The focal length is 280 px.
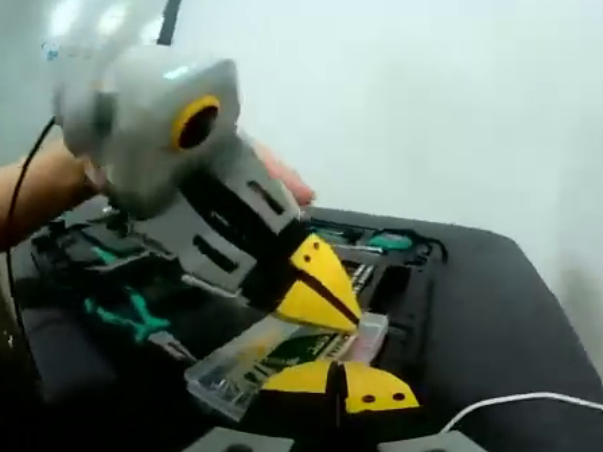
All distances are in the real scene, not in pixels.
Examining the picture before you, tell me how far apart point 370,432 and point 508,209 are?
2.156 ft

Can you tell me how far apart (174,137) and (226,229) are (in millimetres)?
69

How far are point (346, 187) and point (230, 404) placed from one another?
0.650 meters

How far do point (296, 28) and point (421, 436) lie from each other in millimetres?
864

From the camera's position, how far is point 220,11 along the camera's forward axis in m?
0.775

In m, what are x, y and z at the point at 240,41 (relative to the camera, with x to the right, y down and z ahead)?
(-0.215, -0.589, 0.762)

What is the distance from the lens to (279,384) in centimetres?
8.5

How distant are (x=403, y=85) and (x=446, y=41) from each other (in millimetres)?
160

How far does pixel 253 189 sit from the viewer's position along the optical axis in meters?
0.160

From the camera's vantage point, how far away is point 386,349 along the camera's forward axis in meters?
0.169

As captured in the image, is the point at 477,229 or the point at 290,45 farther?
the point at 290,45

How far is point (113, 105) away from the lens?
0.083 meters

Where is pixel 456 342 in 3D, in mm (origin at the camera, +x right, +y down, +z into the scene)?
(120, 93, 187)

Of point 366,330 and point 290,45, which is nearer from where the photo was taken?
point 366,330

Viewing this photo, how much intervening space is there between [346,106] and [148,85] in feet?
2.123

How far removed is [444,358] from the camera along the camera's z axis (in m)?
0.172

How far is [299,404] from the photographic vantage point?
0.244 ft

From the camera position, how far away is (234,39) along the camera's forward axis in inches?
30.29

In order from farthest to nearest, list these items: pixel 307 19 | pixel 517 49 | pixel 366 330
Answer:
pixel 307 19 > pixel 517 49 > pixel 366 330

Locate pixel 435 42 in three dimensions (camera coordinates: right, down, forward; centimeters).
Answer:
(29.3, -43.3, 50.8)

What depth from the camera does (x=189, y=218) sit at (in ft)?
0.452

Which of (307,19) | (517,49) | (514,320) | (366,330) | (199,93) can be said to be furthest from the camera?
(307,19)

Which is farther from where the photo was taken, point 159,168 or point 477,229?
point 477,229
